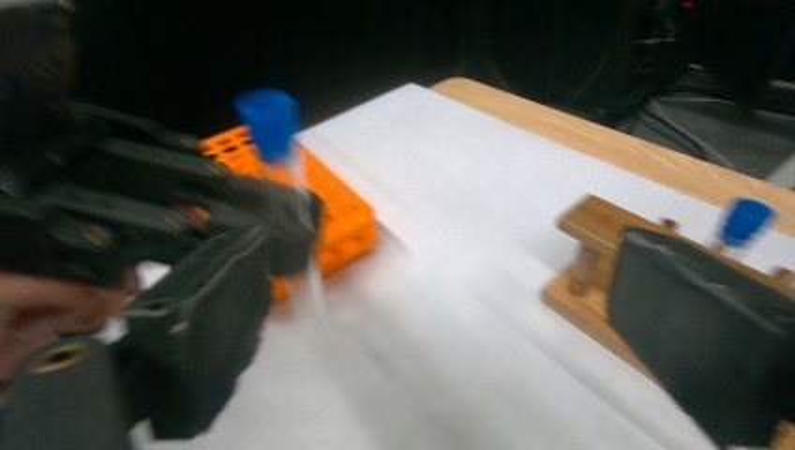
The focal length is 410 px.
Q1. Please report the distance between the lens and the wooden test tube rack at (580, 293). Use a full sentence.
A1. In this image, the depth of the wooden test tube rack at (580, 293) is roughly 28.7 cm.

